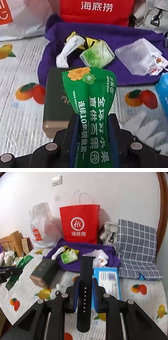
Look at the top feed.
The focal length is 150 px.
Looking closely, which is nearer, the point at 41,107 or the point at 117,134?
the point at 117,134

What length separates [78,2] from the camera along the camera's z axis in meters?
0.40

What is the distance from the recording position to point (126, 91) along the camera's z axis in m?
0.34

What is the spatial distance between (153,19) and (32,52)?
1.319 feet

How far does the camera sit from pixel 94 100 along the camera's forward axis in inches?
4.93

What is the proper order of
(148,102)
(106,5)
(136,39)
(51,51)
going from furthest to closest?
1. (136,39)
2. (106,5)
3. (51,51)
4. (148,102)

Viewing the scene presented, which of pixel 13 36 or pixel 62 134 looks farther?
pixel 13 36

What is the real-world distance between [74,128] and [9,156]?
0.157 ft

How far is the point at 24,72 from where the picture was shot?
1.153ft

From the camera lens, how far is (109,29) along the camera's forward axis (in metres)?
0.45

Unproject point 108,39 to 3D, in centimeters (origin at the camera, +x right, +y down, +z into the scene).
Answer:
(7.6, -13.8, 44.7)

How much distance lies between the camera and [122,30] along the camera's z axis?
1.473ft

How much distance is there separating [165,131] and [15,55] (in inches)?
16.64

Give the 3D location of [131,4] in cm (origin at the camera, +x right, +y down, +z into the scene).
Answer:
(14.2, -24.4, 39.6)

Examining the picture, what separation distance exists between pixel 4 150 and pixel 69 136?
22.5 cm

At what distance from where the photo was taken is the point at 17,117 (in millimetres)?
281

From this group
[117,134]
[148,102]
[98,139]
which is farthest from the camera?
[148,102]

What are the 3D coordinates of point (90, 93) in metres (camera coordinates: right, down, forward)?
(0.006, 0.008, 0.128)

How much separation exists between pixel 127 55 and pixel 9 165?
388mm

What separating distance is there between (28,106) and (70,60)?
159 mm

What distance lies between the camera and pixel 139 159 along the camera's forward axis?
67 millimetres

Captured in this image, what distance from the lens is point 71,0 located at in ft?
1.30

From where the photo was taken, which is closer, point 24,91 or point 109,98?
point 109,98
